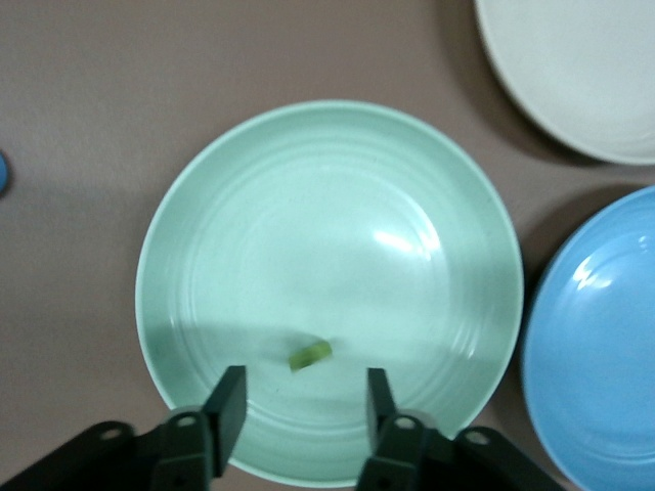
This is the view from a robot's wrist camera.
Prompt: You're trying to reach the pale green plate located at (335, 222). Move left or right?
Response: Right

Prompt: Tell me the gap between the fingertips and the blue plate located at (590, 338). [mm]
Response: 196 mm

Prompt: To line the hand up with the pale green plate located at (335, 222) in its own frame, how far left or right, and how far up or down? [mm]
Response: Right: 13 mm / up: 72 mm

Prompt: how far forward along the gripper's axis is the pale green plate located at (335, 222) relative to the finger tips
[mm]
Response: 62 mm

